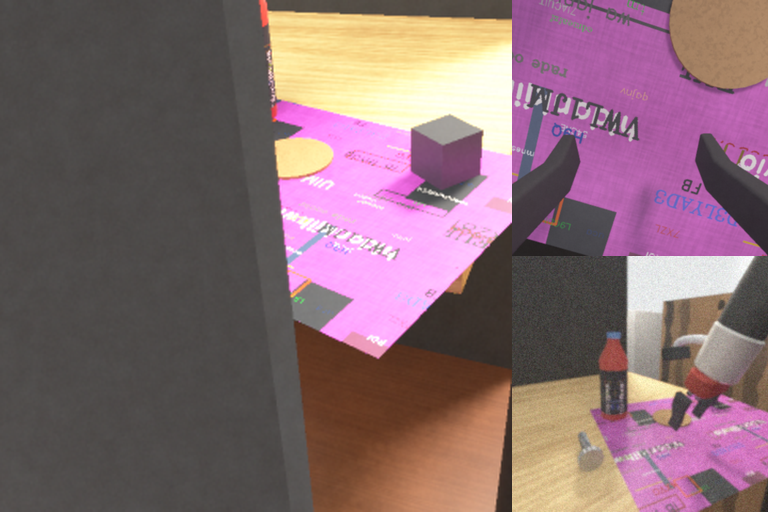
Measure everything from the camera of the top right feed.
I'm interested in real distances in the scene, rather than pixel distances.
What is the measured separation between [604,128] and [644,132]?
1.31 inches

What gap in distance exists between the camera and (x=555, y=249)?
0.569 m

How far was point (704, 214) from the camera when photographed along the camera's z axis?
171 millimetres

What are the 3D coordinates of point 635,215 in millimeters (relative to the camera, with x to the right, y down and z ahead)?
(-4, 77, 172)

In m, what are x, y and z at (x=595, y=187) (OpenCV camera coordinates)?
(-0.038, 0.051, 0.168)

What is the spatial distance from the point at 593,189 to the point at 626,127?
0.061 m

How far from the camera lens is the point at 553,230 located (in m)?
0.175

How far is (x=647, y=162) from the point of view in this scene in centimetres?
16.3

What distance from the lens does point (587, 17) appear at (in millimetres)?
144

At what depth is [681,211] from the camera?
17.1 centimetres

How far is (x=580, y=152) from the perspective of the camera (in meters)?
0.162

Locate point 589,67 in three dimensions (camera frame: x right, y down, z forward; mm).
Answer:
(-39, -47, 151)

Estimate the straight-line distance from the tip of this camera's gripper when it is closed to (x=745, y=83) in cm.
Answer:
10.0

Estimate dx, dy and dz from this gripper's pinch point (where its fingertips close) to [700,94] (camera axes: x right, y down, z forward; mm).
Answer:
(49, -38, 42)

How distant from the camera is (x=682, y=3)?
0.456 feet

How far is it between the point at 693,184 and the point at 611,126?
3.36 inches

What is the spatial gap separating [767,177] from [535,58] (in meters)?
0.211

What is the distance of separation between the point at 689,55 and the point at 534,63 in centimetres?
11.8

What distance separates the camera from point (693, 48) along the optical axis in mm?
144

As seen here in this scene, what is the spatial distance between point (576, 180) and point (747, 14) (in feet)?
0.602
